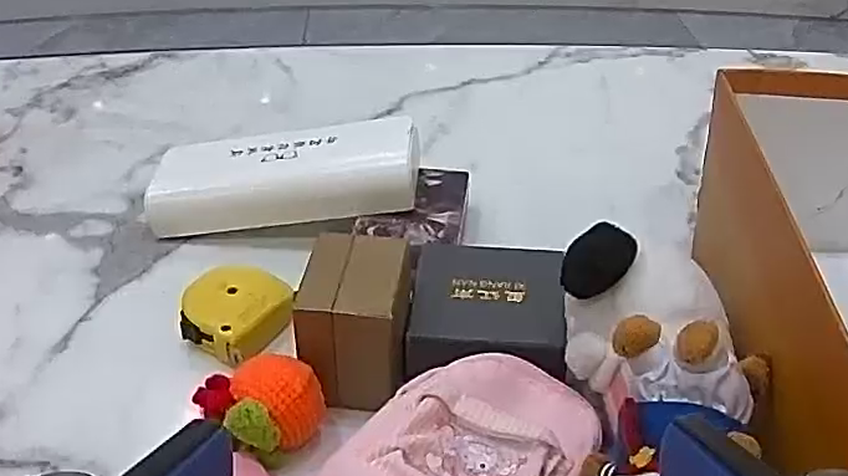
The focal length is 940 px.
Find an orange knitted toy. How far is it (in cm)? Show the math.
Location: (271, 402)
Edges: (234, 372), (313, 436)
Size in the image = sqrt((313 - 234)**2 + (436 - 372)**2) = 102 px
Real size ~ 4.1 cm
Depth = focal length * real size / size in the image = 940 * 4.1 / 102 = 37.8 cm
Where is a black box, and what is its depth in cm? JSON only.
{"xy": [479, 301], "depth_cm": 41.4}
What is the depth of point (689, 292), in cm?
36.2
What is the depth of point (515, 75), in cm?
68.2
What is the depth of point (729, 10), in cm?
185.6
